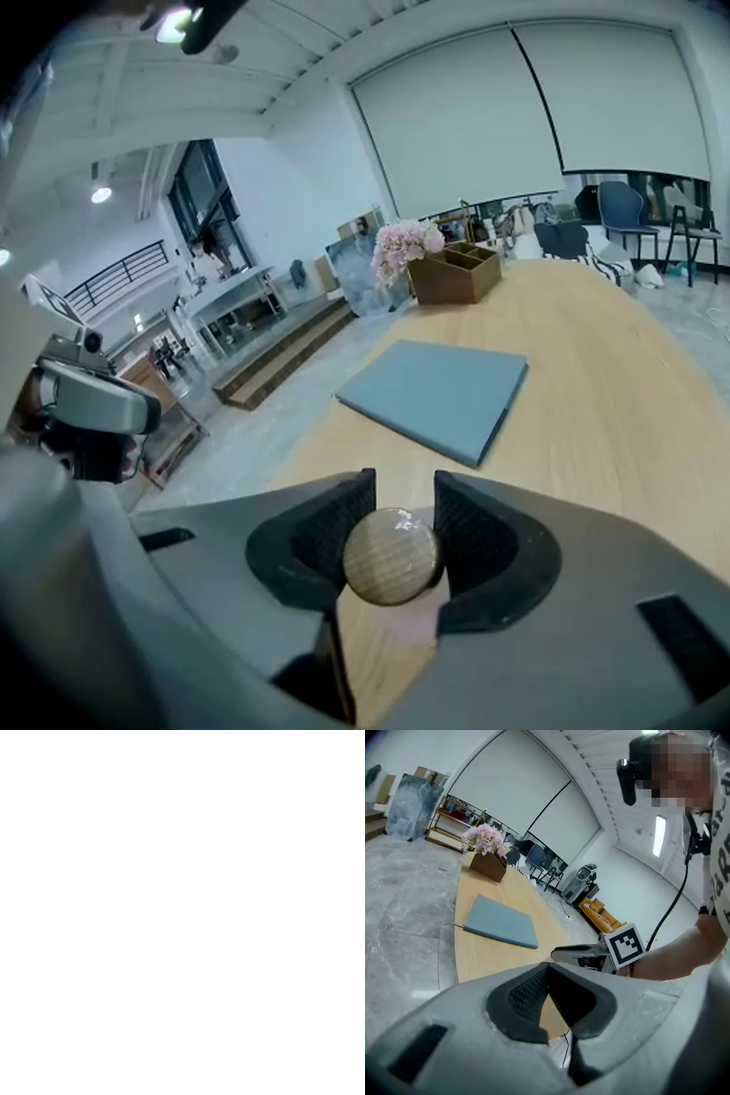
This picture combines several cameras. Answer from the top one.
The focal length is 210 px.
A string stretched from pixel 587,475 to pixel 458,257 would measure 50 cm.
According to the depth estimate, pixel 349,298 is 230 cm from the camera.
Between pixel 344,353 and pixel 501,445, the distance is 164 cm.
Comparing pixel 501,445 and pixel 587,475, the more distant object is pixel 501,445.
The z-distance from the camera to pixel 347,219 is 226 cm.
